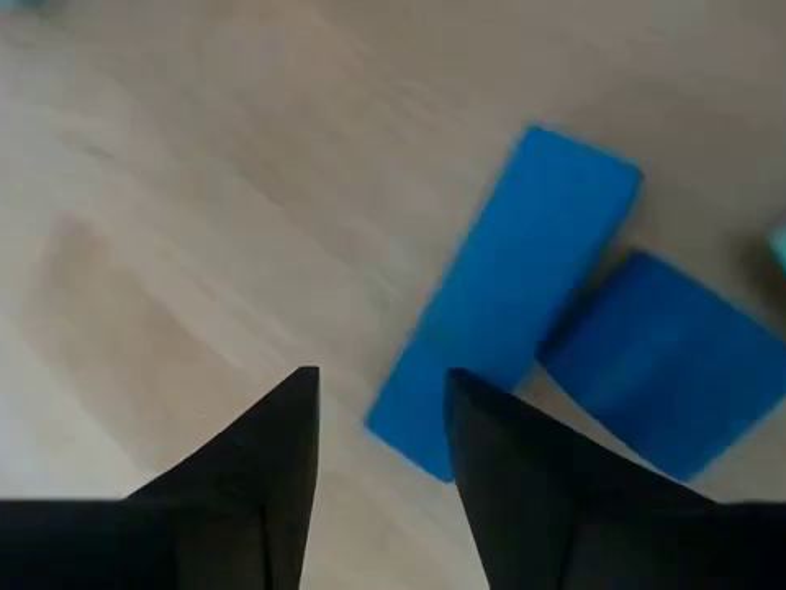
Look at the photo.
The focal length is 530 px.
Which vertical direction in the image takes the gripper toward the blue block at pixel [557, 207], down or up?
1) down
2) up
=> 2
right or left: the blue block at pixel [557, 207] position relative to gripper in the photo?
1) right
2) left
=> 1
